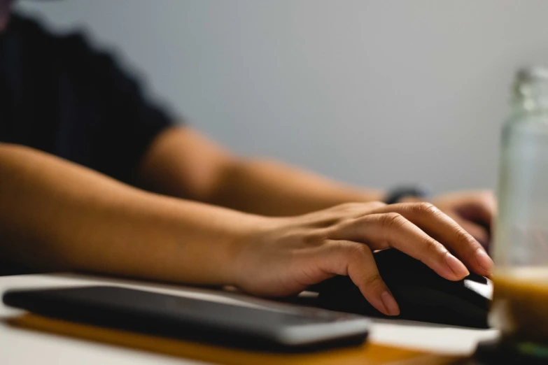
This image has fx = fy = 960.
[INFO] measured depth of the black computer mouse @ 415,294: 56.8 cm.
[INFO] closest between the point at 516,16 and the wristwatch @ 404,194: The wristwatch @ 404,194.
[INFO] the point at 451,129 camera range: 133.6 cm.
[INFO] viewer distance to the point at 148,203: 66.5 cm.
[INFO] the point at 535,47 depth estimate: 128.3 cm.
